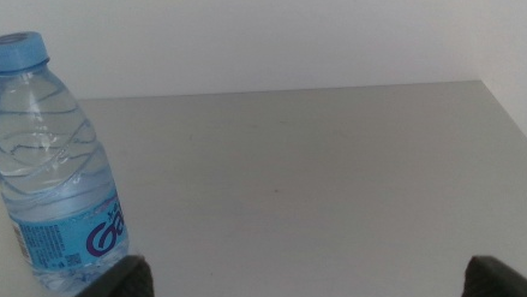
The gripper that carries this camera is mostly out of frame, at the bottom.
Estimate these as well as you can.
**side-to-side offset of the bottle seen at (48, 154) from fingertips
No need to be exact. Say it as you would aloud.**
five inches left

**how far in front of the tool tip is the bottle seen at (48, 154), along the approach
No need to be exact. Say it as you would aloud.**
seven inches

